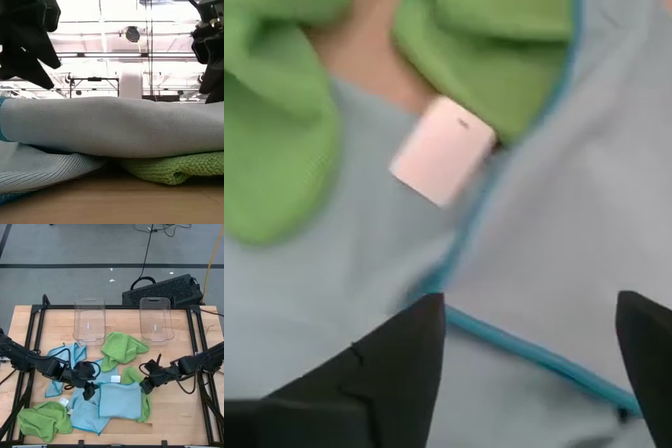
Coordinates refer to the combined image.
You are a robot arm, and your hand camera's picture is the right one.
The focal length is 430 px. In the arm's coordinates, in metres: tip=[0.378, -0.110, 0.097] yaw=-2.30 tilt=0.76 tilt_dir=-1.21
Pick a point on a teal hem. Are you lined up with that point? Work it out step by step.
Teal hem: pixel (529, 353)
Going straight down, the gripper lands at: (430, 341)
Error right in the image ≈ 0.044 m
Error up in the image ≈ -0.005 m
Image right, in the arm's axes = (cos(yaw), sin(yaw)) = (cos(-2.30), sin(-2.30)) = (-0.666, -0.746)
Image up, in the arm's axes = (-sin(yaw), cos(yaw)) = (0.746, -0.666)
Move = error right × image right + error up × image up = 0.044 × (-0.666, -0.746) + (-0.005) × (0.746, -0.666) = (-0.033, -0.029) m
New position = tip + move = (0.378, -0.110) + (-0.033, -0.029) = (0.345, -0.139) m
Length of the move = √((-0.033)² + (-0.029)²) = 0.044 m
Lined up (within 0.02 m)? 0.044 ≥ 0.02, so no
